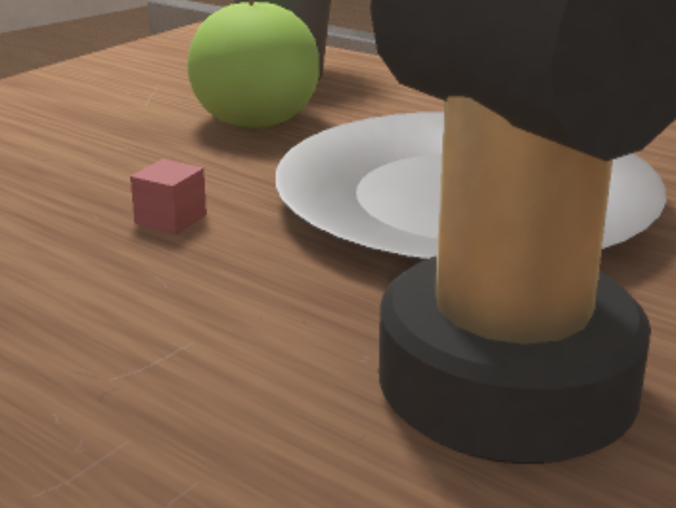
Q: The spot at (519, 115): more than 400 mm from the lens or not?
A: No.
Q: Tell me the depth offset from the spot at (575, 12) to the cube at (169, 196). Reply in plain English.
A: Along the viewing axis, the cube at (169, 196) lies beyond the spot at (575, 12) by 206 mm.
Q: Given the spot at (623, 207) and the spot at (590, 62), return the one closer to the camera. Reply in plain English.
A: Between the spot at (623, 207) and the spot at (590, 62), the one that comes first in depth is the spot at (590, 62).
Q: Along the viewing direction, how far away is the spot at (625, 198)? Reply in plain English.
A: The spot at (625, 198) sits 463 mm from the camera.
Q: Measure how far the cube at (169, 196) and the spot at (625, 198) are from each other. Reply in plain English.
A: Going straight from the cube at (169, 196) to the spot at (625, 198) covers 213 mm.
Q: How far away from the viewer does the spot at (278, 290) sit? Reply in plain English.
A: The spot at (278, 290) lies at roughly 408 mm from the camera.
